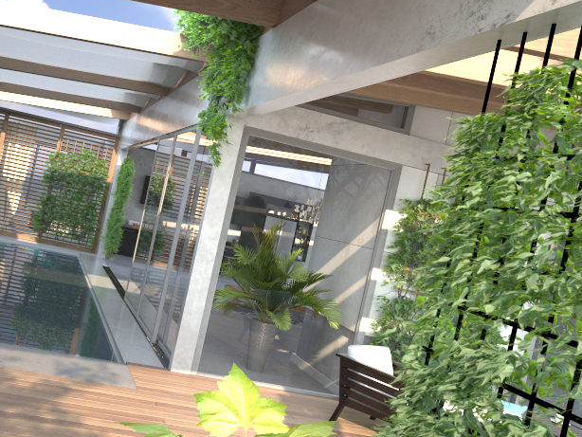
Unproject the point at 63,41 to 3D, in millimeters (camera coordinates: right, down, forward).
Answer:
(-2818, -2200, 10337)

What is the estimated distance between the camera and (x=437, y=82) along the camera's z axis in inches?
307

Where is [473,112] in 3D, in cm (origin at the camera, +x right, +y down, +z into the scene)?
(189, -110, 888)

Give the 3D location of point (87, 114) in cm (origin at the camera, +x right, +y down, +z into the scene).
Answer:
(-520, -267, 2131)

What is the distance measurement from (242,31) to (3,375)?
12.4 feet

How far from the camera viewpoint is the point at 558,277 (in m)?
2.83

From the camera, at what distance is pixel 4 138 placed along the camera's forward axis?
20.8m

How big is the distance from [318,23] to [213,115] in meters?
2.73

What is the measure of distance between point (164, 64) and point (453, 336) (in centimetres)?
939

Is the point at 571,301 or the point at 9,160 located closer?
the point at 571,301

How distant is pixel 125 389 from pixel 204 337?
4.85 feet

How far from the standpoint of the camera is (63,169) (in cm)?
2101

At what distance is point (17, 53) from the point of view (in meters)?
12.2

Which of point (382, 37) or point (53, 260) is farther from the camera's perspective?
point (53, 260)

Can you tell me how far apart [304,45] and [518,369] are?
3742 millimetres

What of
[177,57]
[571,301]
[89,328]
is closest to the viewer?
[571,301]

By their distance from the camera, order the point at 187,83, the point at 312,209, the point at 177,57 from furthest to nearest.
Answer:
the point at 187,83
the point at 177,57
the point at 312,209

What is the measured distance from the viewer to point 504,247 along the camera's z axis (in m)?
3.20

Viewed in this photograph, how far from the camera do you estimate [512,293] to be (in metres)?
2.99

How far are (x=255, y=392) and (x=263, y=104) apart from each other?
6111 mm

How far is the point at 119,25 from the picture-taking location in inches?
376

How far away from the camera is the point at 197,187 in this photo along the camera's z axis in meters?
9.89
